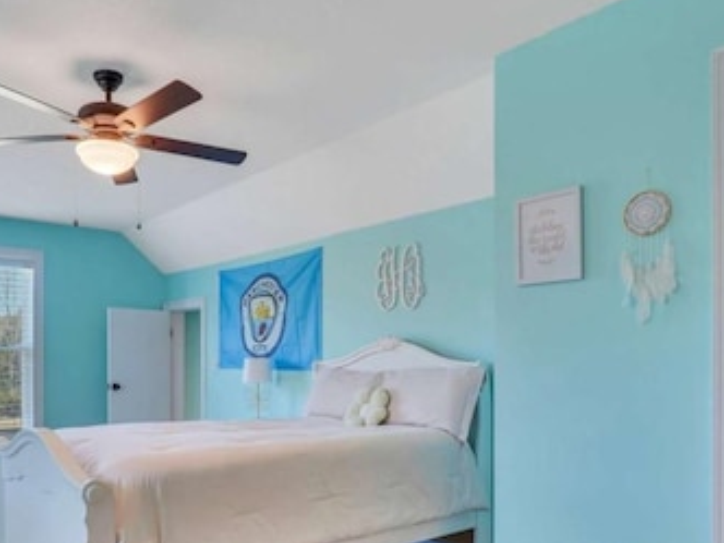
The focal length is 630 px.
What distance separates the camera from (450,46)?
9.53 feet

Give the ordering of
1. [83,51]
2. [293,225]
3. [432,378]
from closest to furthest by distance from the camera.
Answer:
[83,51] < [432,378] < [293,225]

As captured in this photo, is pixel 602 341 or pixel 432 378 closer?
pixel 602 341

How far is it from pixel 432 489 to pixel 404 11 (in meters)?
2.24

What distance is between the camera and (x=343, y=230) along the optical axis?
484 cm

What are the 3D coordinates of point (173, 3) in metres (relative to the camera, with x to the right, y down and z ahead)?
(-0.71, -0.99, 2.44)

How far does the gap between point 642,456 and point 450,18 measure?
1.83 meters

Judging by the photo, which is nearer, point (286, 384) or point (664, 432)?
point (664, 432)

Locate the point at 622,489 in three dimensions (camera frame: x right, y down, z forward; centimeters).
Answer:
(97, 82, 238)

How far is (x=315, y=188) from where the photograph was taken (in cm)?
459

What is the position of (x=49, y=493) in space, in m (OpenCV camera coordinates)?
(-1.29, 0.91, 2.41)

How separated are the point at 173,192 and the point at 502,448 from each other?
11.7 feet

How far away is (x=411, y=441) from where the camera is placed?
128 inches

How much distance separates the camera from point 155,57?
9.35 feet

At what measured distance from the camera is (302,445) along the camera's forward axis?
281 cm

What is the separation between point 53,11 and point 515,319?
7.25 ft

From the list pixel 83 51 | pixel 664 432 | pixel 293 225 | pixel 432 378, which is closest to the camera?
pixel 664 432

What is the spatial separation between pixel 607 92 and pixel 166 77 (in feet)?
6.31

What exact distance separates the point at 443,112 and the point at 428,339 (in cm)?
140

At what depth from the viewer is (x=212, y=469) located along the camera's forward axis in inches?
95.8

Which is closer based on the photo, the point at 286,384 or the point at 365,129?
the point at 365,129

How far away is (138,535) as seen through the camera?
84.7 inches

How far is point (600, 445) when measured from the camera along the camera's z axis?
2452 mm
